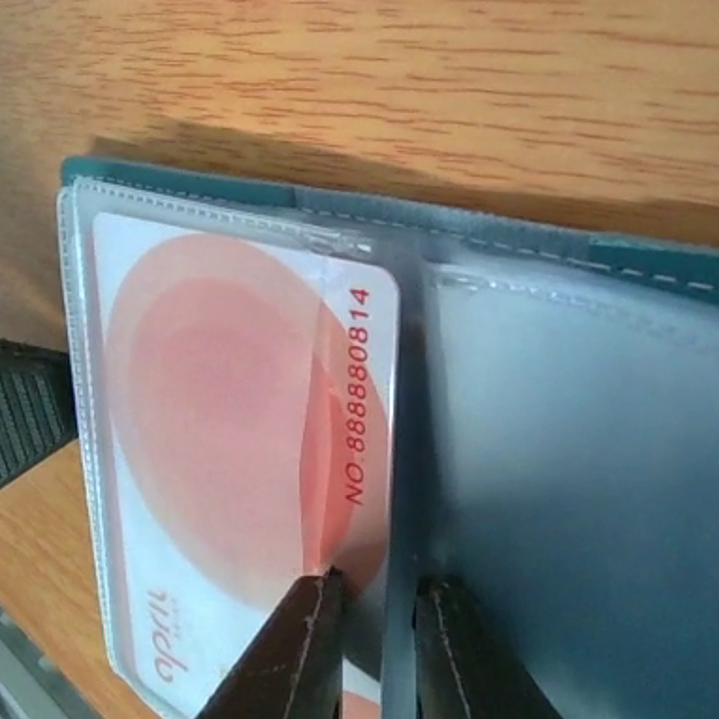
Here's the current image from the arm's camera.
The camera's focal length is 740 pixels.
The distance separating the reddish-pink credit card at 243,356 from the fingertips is 3.8 cm.
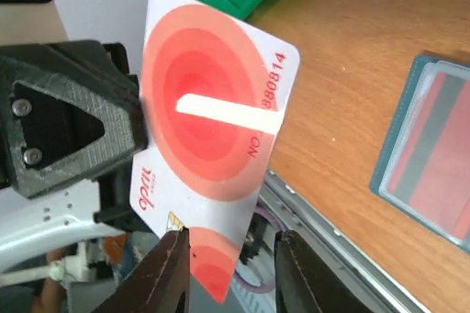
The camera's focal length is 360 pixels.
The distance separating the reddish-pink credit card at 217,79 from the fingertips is 4.5 cm.
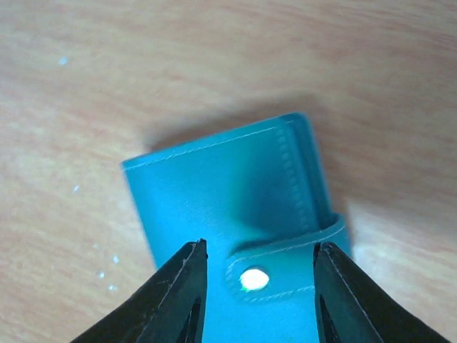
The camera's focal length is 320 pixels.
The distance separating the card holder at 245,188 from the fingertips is 2.6 cm.
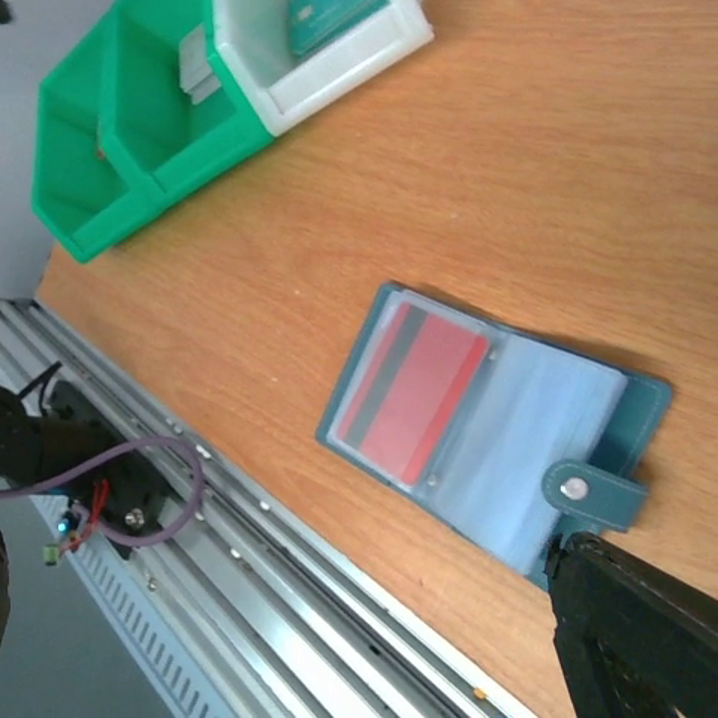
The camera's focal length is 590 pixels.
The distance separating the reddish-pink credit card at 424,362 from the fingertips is 23.0 cm.
